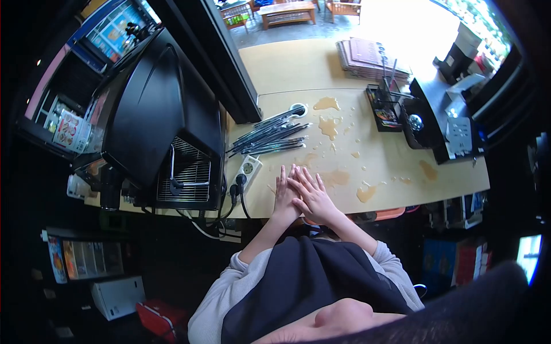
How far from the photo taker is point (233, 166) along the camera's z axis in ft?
1.975

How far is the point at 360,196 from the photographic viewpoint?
521mm

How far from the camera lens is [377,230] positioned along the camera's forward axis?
1.362 metres

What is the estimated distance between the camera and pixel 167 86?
0.269 metres

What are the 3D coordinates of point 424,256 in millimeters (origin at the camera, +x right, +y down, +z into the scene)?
(1356, 739, 1096)

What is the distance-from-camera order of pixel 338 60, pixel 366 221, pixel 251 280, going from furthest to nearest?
pixel 366 221 → pixel 338 60 → pixel 251 280

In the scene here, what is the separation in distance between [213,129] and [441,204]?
1660 millimetres

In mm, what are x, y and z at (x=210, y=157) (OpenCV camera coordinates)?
(-218, -64, 533)

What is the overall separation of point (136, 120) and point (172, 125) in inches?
3.52

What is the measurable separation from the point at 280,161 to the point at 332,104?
29.9 cm

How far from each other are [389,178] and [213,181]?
22.97 inches

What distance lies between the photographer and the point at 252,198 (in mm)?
578

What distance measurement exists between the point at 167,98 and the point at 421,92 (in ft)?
2.748

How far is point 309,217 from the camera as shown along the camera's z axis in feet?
1.416

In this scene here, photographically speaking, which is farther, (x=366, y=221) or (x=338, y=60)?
(x=366, y=221)

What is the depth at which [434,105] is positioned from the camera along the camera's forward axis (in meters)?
0.442

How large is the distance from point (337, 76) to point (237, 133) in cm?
48.6

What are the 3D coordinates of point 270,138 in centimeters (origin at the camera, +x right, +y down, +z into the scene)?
(-3.0, -13.5, 59.2)

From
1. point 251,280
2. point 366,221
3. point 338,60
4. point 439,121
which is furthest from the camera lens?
point 366,221

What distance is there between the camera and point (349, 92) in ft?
1.985

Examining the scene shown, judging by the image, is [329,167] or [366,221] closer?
[329,167]

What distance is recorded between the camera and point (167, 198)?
0.525 m
